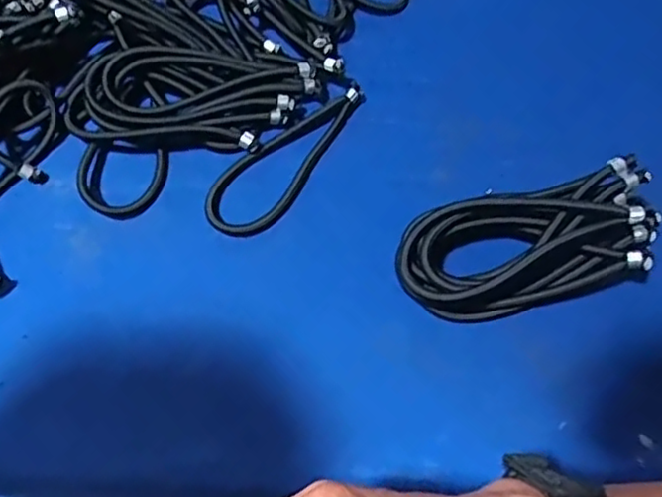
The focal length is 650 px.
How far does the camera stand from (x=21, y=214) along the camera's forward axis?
1.628ft

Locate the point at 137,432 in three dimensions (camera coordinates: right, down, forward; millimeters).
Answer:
(-121, 114, 397)

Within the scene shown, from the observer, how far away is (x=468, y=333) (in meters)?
0.47

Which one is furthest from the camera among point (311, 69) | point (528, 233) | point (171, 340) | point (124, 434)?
point (311, 69)

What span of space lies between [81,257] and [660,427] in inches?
16.73

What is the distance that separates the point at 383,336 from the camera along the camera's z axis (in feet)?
1.57

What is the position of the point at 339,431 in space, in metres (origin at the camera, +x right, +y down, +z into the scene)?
(0.005, 0.122, 0.435)

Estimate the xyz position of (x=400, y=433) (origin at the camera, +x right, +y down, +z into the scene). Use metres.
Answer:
(0.046, 0.123, 0.439)

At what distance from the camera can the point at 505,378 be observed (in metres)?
0.46

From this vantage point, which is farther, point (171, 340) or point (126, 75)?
point (126, 75)

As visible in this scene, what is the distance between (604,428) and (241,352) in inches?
9.76

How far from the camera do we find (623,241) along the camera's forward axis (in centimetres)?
47.8

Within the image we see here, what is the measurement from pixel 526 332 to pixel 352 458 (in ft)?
0.50

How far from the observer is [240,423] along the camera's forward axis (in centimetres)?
41.7

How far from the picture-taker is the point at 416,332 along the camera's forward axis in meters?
0.48

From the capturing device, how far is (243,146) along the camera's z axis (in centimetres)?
52.5

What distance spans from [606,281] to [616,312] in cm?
2.6

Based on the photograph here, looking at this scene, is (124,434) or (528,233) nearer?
(124,434)

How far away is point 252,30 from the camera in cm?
58.7

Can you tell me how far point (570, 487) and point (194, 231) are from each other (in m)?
0.31

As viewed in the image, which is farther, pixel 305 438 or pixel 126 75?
pixel 126 75

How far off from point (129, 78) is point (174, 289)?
0.20m

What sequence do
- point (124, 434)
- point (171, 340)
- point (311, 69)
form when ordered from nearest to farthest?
point (124, 434) < point (171, 340) < point (311, 69)
